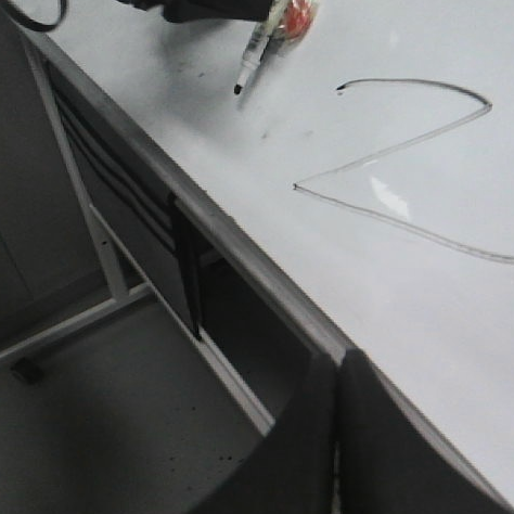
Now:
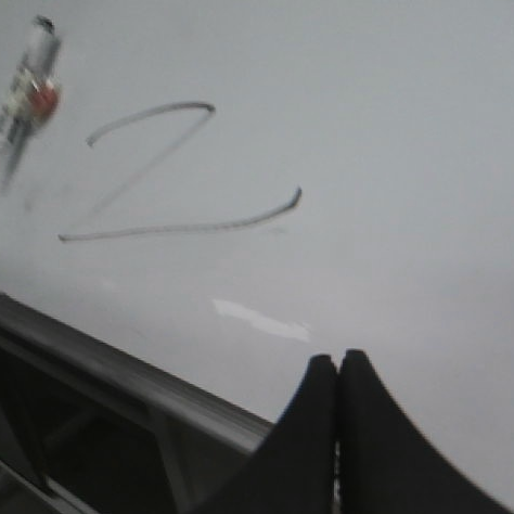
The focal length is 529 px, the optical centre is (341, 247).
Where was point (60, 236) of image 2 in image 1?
[295, 184]
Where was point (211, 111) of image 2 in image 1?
[487, 107]
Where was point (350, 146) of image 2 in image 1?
out of view
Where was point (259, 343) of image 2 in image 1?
[478, 383]
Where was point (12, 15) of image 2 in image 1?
out of view
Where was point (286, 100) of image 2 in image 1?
out of view
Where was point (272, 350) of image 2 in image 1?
[490, 397]
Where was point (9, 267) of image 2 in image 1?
[237, 188]
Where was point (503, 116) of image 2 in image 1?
out of view
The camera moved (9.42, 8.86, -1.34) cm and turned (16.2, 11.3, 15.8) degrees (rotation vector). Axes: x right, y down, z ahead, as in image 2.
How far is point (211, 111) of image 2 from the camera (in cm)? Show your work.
In image 1: (487, 107)
Lens distortion: small
Corrected for the turn = (487, 107) rotated by (-16.2, -11.3, -15.8) degrees = (356, 242)
Shift in x = 356 − 211 = 145 px
Pixels from centre = 356 − 341 = 15 px
Depth = (focal length × move right − pixels from centre × move ahead) ÷ shift = (529 × 9.42 − 15 × (-1.34)) ÷ 145 = (4983.18 − (-20.1)) ÷ 145 = 5003.28 ÷ 145 = 34.5 cm
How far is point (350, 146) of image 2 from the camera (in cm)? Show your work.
In image 1: out of view, so can't triangulate
Depth ≈ 29.7 cm
